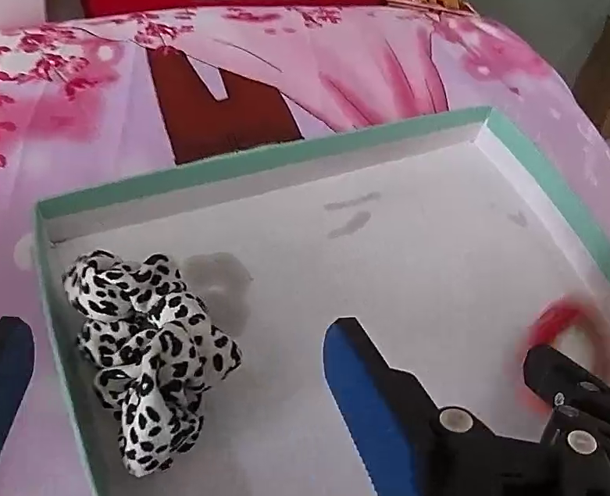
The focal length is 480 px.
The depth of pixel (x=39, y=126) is 23.8 centimeters.
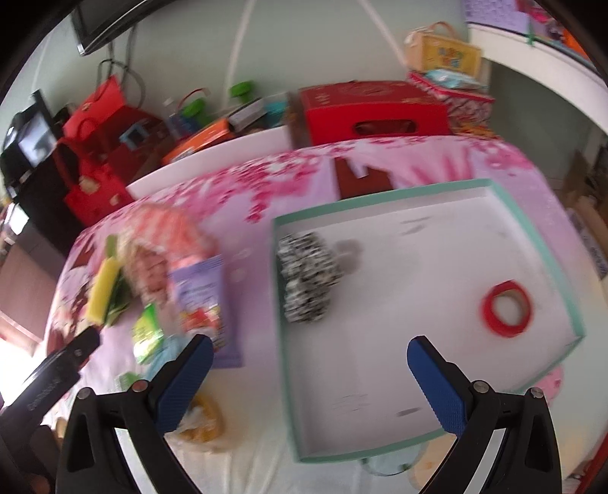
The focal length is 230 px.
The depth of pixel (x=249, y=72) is 48.9 centimeters.
